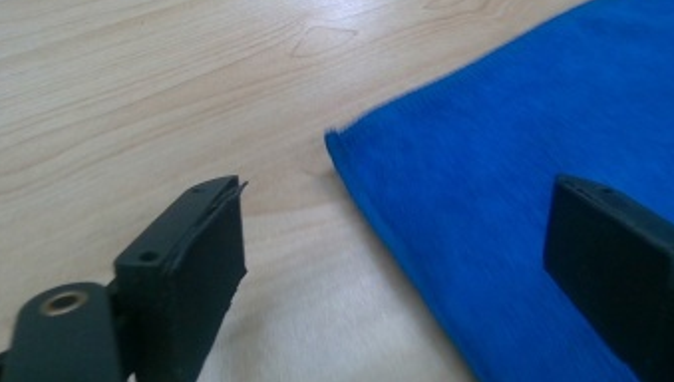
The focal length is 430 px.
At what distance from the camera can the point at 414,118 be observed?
6.27 inches

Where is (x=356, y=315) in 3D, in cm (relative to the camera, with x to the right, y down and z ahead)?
(0.6, 3.6, 12.5)

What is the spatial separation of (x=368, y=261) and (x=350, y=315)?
1.7 cm

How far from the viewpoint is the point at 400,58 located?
0.584 feet

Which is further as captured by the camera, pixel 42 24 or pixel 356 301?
pixel 42 24

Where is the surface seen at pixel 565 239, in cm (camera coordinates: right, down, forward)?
(4.9, 1.0, 9.1)

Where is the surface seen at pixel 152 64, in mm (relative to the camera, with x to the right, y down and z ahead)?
(-72, -49, 168)

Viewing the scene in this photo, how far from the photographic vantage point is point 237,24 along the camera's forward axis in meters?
0.183

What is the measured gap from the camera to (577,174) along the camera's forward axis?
0.478 feet

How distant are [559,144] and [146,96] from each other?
0.154m

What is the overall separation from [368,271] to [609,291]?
0.220ft

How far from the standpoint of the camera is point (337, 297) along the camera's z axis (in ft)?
0.418

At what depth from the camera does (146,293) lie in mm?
66

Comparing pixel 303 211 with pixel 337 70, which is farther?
pixel 337 70

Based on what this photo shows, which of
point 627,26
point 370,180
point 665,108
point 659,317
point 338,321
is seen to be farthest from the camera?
point 627,26

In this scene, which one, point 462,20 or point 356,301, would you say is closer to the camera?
point 356,301

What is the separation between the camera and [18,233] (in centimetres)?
13.1

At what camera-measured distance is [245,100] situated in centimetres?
16.2

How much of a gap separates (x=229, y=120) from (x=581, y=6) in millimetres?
173

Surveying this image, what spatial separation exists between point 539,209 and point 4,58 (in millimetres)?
204

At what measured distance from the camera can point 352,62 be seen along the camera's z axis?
175mm

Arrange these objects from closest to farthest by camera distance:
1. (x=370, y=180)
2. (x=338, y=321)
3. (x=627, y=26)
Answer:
(x=338, y=321) < (x=370, y=180) < (x=627, y=26)

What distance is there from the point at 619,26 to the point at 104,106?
220 millimetres
